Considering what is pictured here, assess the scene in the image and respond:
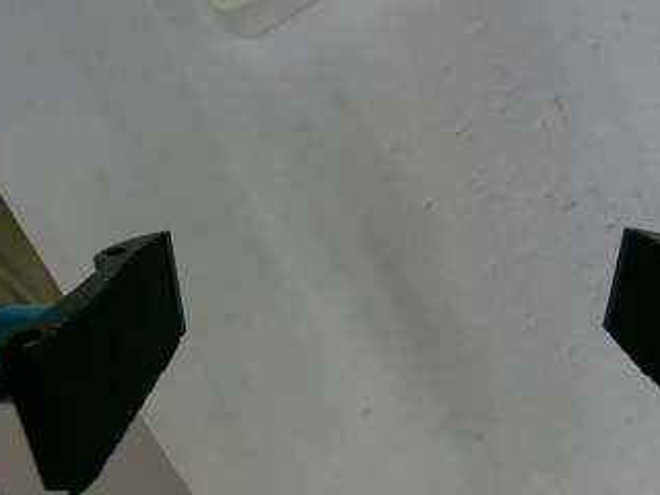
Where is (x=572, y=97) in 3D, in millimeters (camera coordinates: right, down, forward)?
(102, -63, 184)

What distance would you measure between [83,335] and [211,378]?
0.495 ft

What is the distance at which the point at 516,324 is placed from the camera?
19.6cm

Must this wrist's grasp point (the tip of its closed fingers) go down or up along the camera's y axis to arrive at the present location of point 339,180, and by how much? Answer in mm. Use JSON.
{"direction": "up", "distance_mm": 36}

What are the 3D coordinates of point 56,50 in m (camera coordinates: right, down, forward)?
(-0.120, -0.086, 0.200)

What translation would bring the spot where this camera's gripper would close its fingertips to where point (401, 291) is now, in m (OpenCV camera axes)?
(0.018, 0.013, 0.087)

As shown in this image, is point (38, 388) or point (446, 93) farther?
point (446, 93)

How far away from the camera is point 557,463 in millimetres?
202

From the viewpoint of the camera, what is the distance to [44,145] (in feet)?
0.674

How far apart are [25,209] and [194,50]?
106 millimetres

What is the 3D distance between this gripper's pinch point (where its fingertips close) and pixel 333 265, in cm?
8.9

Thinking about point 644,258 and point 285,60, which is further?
point 285,60

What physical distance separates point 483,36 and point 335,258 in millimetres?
113

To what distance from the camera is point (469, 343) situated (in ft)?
0.652

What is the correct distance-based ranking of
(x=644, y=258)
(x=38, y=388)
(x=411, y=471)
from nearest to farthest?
(x=38, y=388), (x=644, y=258), (x=411, y=471)

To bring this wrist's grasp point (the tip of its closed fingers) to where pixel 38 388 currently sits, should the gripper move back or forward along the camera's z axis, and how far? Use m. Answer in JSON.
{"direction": "back", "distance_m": 0.051}

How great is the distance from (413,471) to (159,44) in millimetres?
224

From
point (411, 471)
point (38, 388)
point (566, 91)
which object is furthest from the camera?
point (411, 471)

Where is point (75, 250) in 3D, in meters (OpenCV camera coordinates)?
(-0.117, 0.001, 0.210)

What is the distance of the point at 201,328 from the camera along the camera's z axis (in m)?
0.209

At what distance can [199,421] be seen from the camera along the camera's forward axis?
0.214 m

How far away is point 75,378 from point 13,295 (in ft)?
1.114

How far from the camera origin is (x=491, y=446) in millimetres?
203

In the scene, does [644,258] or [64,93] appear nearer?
[644,258]

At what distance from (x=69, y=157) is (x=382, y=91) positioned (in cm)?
14.3

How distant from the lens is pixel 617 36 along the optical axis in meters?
0.179

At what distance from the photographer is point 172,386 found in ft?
0.698
